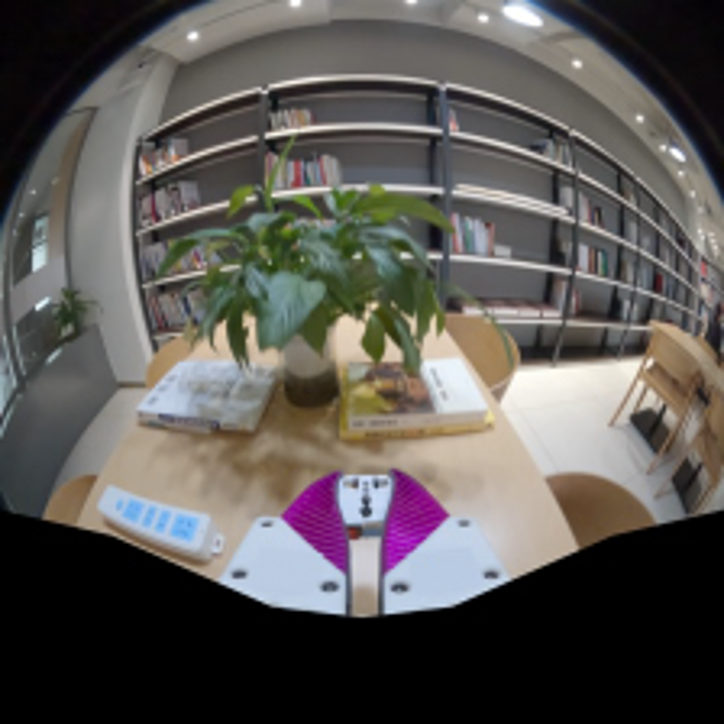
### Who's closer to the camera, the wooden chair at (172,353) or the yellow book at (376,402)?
the yellow book

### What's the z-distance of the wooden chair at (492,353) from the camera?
78.6 cm

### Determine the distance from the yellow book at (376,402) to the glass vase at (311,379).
11.1 cm

